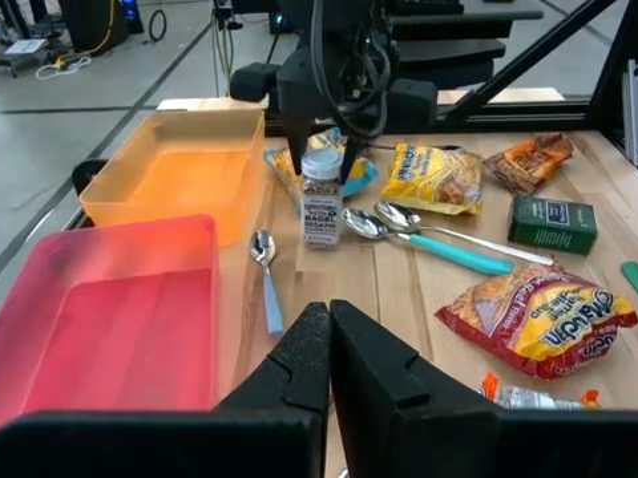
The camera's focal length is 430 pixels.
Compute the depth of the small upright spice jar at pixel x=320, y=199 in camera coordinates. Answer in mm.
450mm
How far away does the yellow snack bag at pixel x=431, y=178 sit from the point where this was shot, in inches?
20.9in
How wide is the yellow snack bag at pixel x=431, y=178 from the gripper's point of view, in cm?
10.8cm
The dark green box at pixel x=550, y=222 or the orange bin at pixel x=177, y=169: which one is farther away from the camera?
The orange bin
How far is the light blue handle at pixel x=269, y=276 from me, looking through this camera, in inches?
18.3in
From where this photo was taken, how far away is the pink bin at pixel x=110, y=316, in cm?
44.4cm
